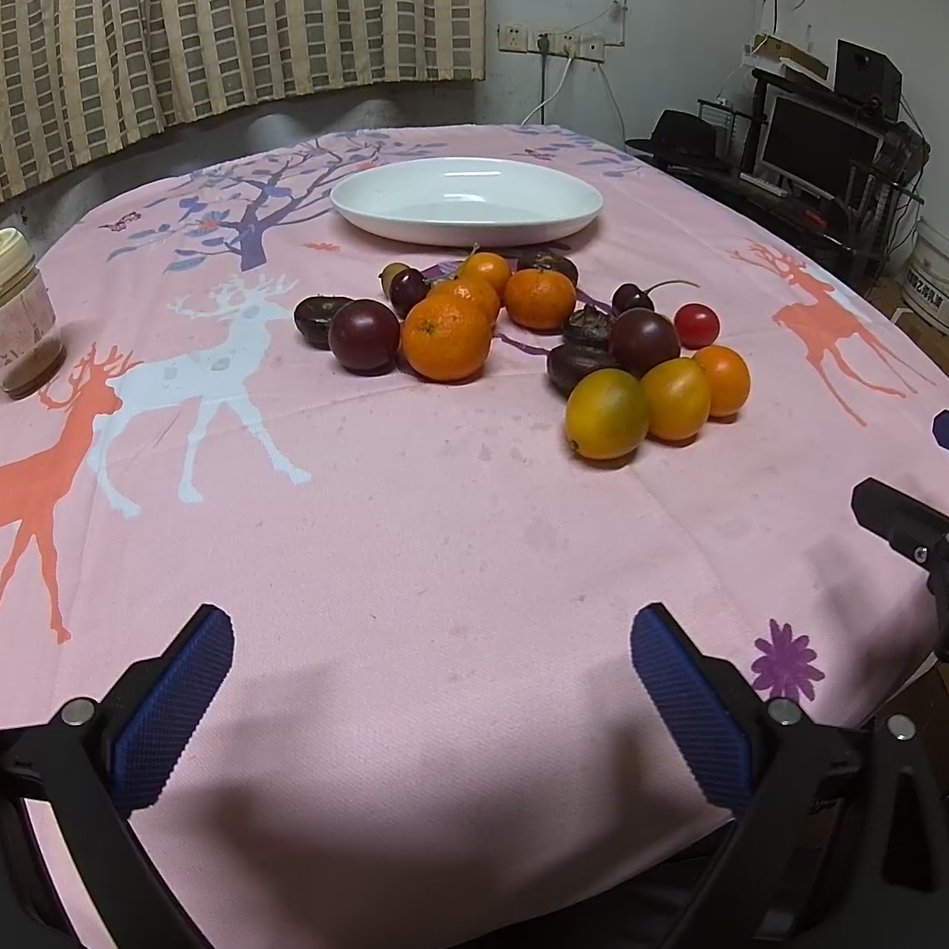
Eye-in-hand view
How wide does the hand have to open to take the big orange at pixel (x=444, y=345)? (Unit: cm)
Answer:
About 4.5 centimeters
what depth is the white plate at
(Unit: cm)
Answer:
About 44.4 centimeters
